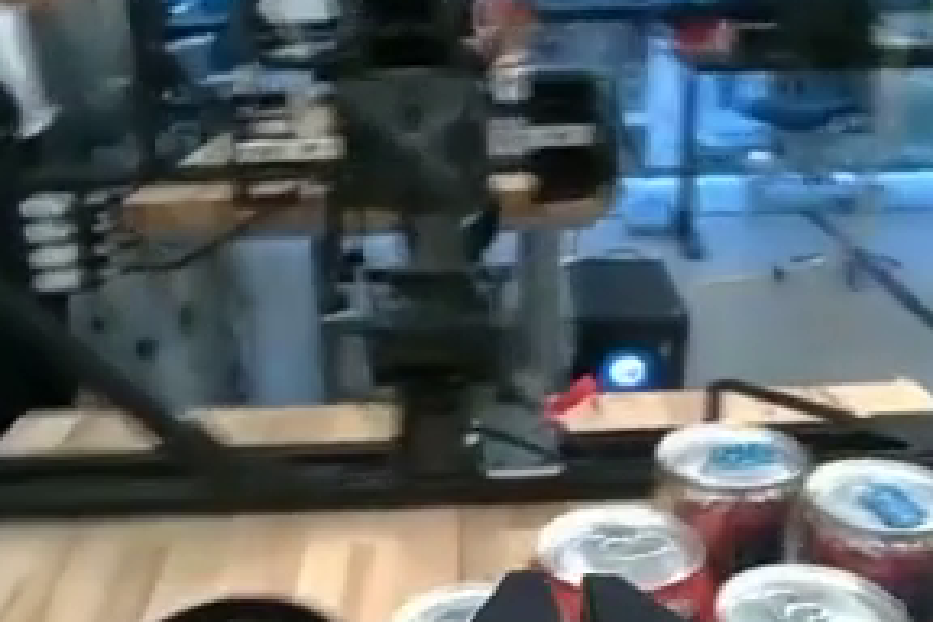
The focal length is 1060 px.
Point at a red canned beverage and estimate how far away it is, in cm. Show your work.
Position in the image: (733, 468)
Edge pixels: (662, 503), (792, 503)
Span in pixels = 792 - 662 = 130 px
Physical span ≈ 4.5 cm
Depth = focal length × physical span / span in pixels = 1060 × 4.5 / 130 = 36.7 cm
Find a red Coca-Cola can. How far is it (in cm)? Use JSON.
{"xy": [886, 510], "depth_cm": 34.1}
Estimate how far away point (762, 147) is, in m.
4.637
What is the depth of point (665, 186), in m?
4.705
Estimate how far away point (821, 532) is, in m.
0.345
